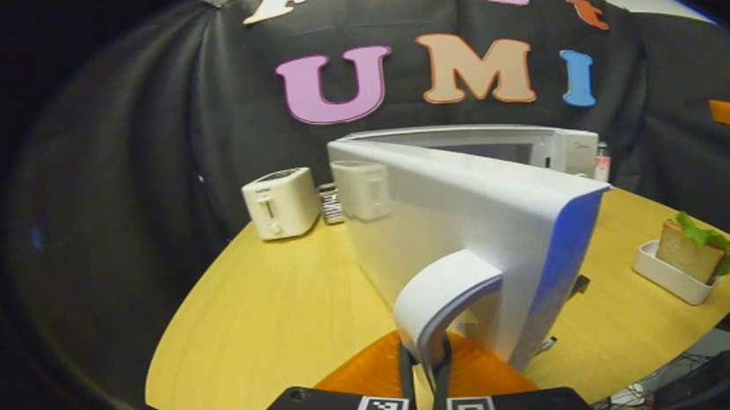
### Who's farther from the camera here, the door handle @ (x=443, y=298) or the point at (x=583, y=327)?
the point at (x=583, y=327)

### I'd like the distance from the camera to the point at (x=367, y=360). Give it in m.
~0.102 meters

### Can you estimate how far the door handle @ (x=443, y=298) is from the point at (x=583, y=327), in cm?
~26.0 centimeters

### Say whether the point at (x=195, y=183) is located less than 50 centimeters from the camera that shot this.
no

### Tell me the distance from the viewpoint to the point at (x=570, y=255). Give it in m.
~0.078 meters

